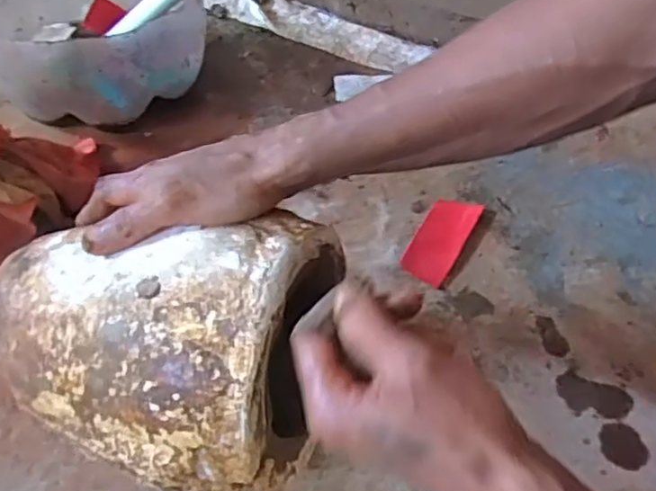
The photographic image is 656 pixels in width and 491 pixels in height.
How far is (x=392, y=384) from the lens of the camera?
0.896 ft

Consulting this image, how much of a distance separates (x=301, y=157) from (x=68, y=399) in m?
0.195

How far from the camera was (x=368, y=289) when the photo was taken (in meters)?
0.308

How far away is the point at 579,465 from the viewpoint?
1.544ft

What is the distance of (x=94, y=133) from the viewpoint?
65.0cm

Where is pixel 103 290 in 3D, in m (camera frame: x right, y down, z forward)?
(-0.130, 0.025, 0.361)

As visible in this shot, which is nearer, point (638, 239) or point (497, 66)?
point (497, 66)

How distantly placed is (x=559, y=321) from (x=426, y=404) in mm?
306

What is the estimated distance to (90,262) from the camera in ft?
1.248

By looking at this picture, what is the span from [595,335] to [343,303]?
319 millimetres

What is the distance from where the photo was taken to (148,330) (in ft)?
1.107

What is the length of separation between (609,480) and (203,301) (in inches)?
12.79

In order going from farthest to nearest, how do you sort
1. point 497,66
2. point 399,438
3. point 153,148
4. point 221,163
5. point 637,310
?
1. point 153,148
2. point 637,310
3. point 221,163
4. point 497,66
5. point 399,438

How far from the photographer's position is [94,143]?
0.641 meters

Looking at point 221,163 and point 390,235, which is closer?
point 221,163

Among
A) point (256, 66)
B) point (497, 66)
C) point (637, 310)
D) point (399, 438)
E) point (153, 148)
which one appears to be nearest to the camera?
point (399, 438)

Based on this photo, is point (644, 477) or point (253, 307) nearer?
point (253, 307)

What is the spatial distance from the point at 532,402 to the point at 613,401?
2.52 inches

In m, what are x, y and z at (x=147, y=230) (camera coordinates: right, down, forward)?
(-0.109, -0.010, 0.371)

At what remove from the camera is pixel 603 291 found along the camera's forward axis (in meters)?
0.562

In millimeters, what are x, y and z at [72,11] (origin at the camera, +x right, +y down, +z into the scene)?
(-322, -295, 745)

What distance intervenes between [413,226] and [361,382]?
315mm

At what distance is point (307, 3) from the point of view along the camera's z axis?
83.3cm
